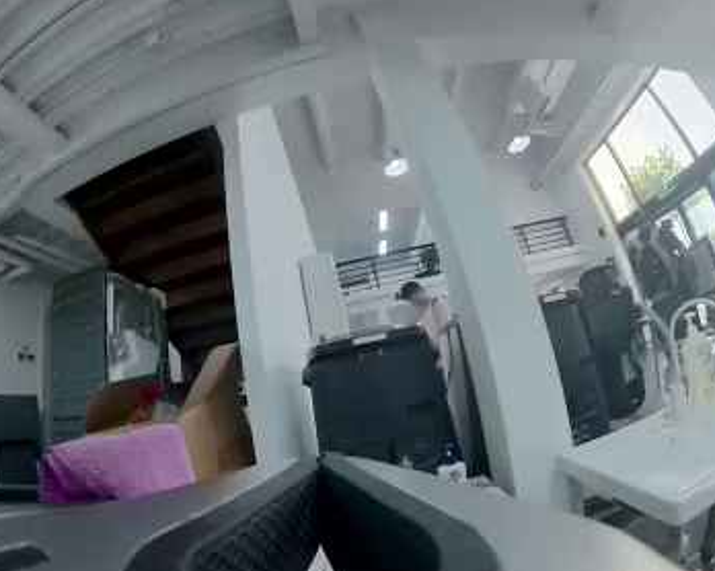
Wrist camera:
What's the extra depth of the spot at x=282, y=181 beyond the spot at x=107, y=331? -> 1.21 meters.
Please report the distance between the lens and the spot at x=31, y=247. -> 1.74 meters.
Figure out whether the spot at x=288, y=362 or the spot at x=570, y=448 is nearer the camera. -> The spot at x=570, y=448.
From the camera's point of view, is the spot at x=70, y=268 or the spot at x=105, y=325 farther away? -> The spot at x=70, y=268.
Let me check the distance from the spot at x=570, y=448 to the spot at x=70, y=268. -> 3.48 meters.
